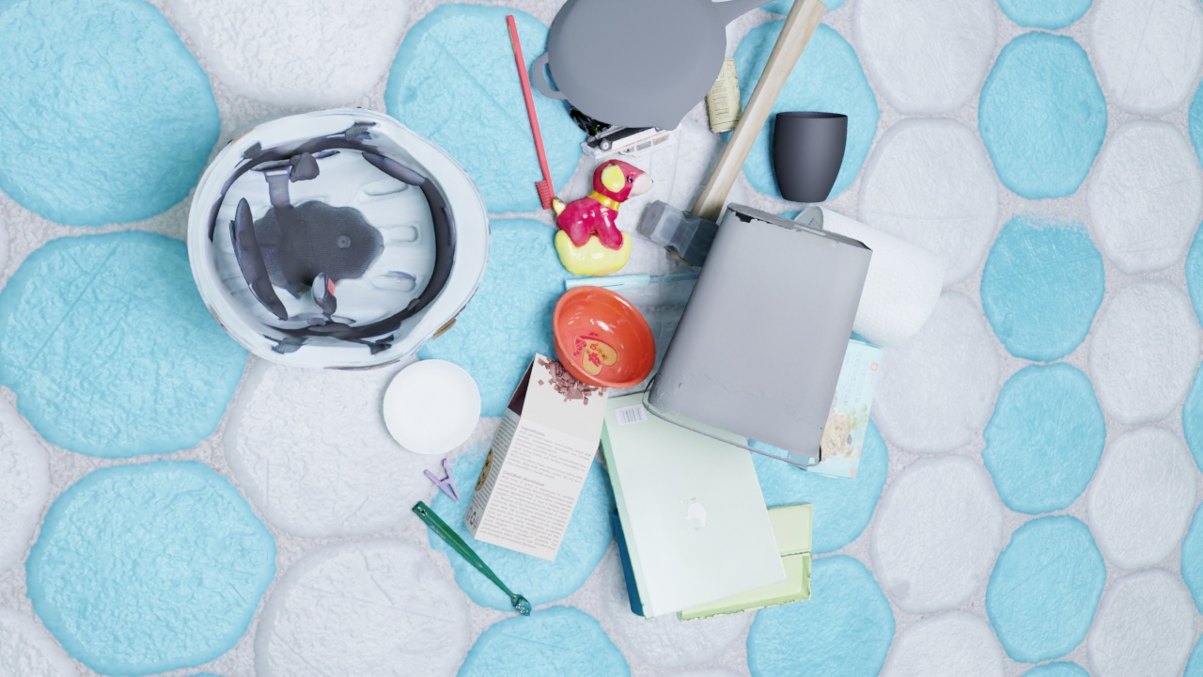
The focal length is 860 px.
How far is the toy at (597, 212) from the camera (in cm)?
96.7
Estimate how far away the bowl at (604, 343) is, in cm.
96.5
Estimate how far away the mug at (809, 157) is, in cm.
104.2
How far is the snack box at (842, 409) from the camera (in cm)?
109.5
